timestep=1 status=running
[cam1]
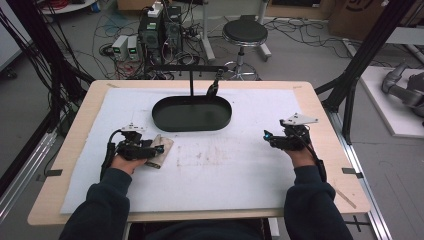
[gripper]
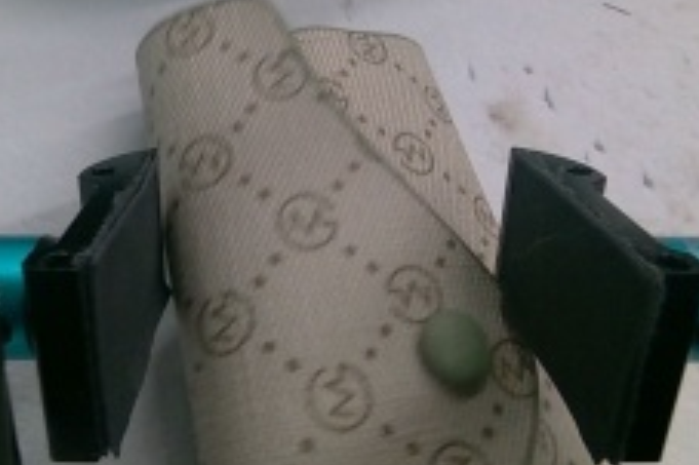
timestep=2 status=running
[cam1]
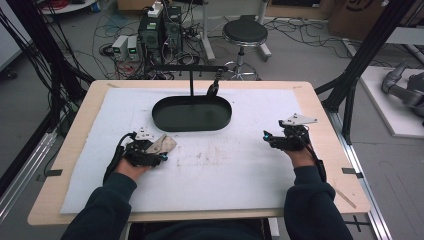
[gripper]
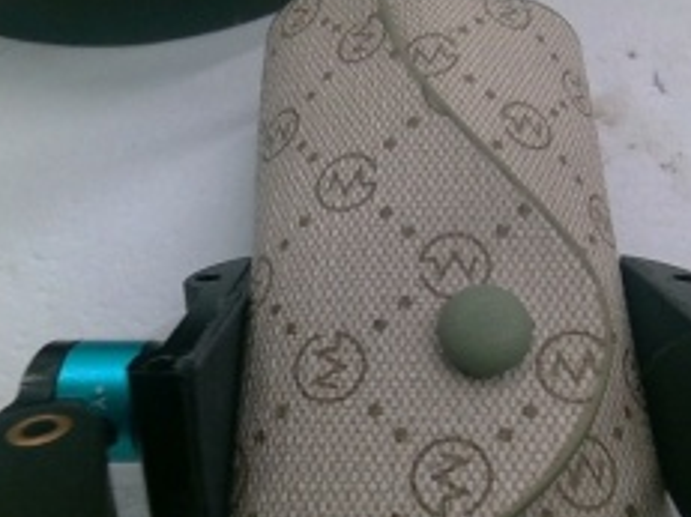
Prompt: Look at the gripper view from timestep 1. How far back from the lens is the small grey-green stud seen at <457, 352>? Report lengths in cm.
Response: 8.8cm

